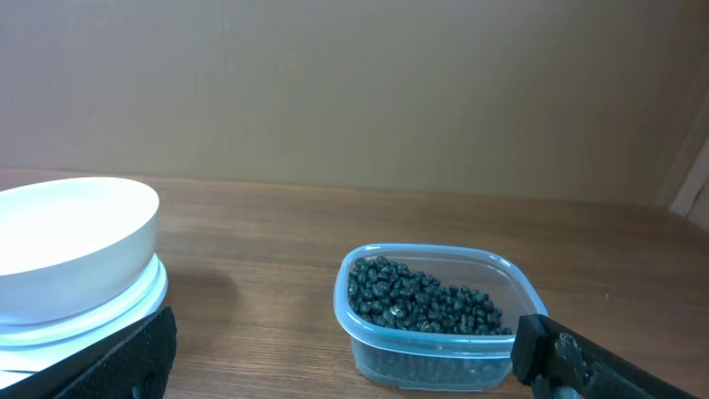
> What direction, left or right, puts the gripper in line with the white bowl at (78,222)?
Left.
> How far does the hand need to go straight ahead to be even with the white bowl at (78,222)?
250 millimetres.
